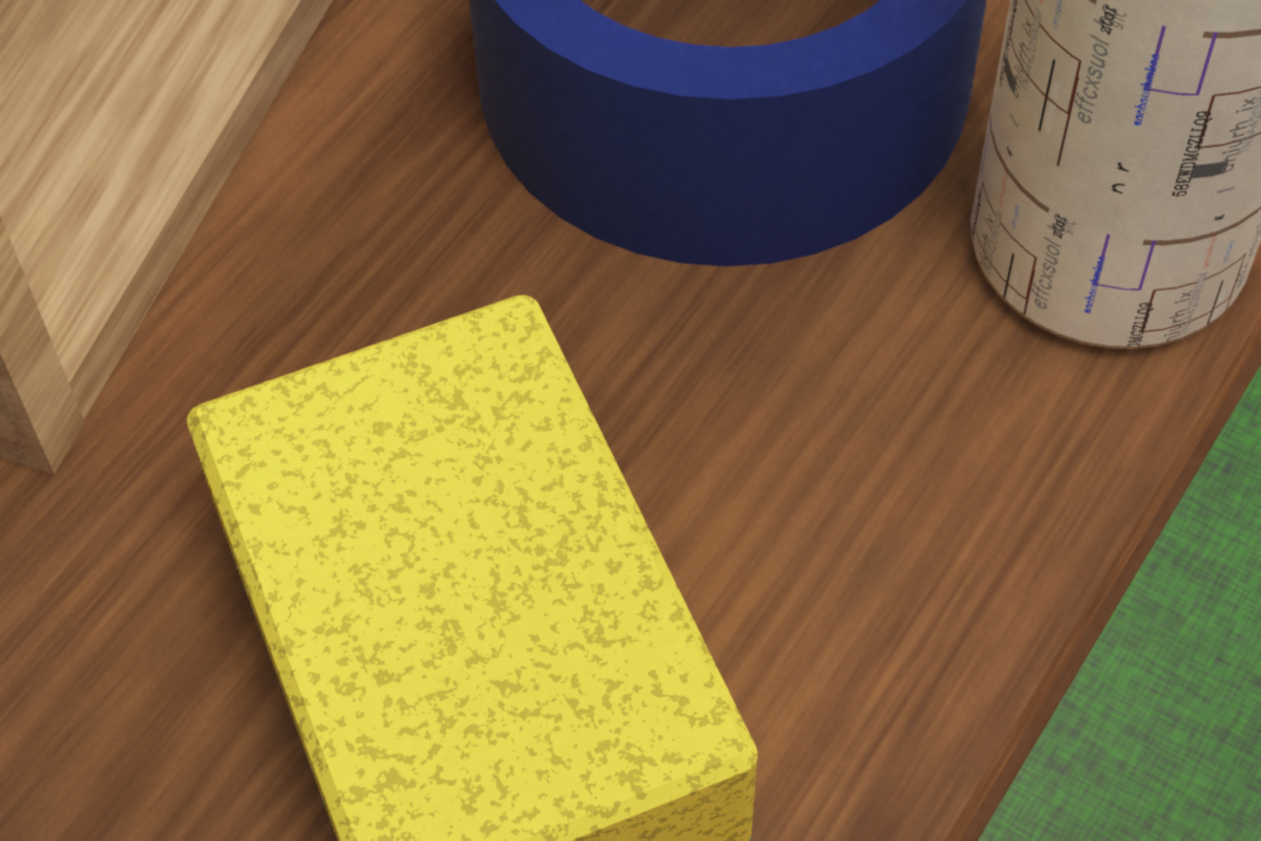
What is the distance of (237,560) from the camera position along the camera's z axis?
1.137 ft

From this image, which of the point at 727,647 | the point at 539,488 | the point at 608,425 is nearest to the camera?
the point at 539,488

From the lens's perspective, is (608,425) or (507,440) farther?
(608,425)

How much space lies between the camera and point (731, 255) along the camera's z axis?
42.0 cm

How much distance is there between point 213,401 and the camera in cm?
36.2

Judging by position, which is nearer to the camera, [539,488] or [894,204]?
[539,488]

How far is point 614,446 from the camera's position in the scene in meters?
0.401

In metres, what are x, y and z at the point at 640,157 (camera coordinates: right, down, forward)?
(0.002, -0.048, 0.401)

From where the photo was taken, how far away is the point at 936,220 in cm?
42.9

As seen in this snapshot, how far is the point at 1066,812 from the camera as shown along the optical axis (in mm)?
1276

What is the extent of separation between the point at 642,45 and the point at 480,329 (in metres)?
0.062

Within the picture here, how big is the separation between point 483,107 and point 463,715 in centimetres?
15.6

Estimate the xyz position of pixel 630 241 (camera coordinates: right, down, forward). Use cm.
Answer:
(0.0, -3.4, 42.3)

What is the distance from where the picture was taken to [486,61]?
1.380 feet

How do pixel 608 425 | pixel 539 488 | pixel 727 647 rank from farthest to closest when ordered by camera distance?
pixel 608 425, pixel 727 647, pixel 539 488

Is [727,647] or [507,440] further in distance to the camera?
[727,647]

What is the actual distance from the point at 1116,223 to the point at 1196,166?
0.062 ft

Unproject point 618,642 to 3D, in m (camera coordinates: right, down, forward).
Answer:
(-0.002, 0.034, 0.335)

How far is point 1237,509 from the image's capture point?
54.54 inches

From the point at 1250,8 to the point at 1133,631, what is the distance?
104.7 cm

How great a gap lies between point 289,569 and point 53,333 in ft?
0.286

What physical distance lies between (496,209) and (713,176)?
0.052 meters

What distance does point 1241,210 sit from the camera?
1.241ft
